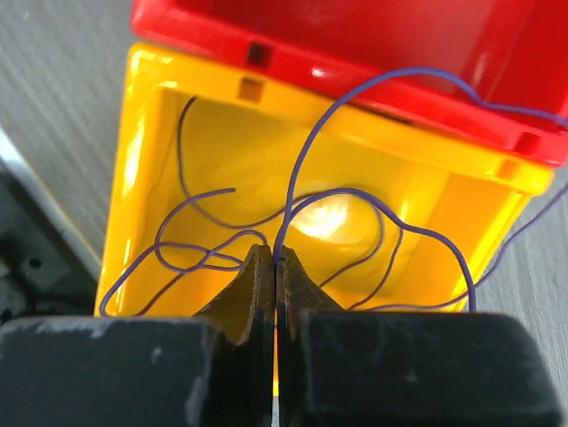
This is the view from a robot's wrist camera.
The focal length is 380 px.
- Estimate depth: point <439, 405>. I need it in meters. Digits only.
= 0.030
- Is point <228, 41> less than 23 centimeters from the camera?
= Yep
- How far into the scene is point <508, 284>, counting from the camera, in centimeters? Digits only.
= 24.3
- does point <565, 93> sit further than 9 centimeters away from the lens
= Yep
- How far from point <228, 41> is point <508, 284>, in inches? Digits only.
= 9.1
